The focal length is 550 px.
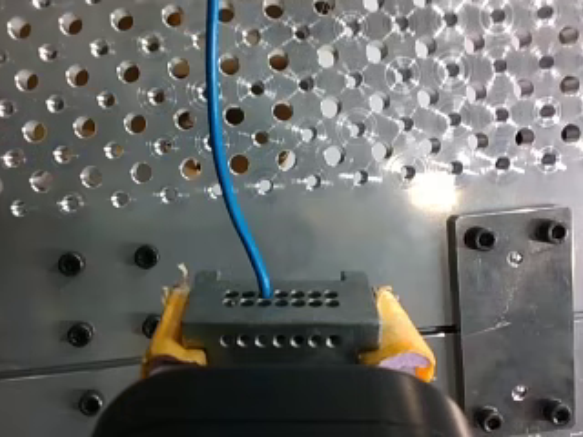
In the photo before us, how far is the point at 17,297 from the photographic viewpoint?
0.224 meters

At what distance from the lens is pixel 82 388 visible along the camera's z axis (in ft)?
0.757

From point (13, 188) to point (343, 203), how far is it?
5.33 inches

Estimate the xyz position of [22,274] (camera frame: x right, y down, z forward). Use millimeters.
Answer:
(-111, 23, 224)

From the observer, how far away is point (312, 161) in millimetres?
230

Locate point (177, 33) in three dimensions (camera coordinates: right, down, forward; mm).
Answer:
(-45, -74, 220)

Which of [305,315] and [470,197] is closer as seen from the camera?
[305,315]

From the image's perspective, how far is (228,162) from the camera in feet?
0.743

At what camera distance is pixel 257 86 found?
0.745ft

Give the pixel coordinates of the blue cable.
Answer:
(221, 155)

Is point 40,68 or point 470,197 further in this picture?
point 470,197

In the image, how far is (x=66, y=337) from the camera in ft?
0.748

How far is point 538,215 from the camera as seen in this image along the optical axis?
23.6 centimetres

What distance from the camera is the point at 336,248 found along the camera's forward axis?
0.769 feet

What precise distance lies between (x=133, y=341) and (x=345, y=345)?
13.9cm

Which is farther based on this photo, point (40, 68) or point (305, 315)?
point (40, 68)

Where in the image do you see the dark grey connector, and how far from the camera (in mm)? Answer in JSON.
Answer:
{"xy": [276, 308], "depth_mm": 122}

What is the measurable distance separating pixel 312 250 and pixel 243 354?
0.387ft

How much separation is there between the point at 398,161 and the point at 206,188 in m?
0.081
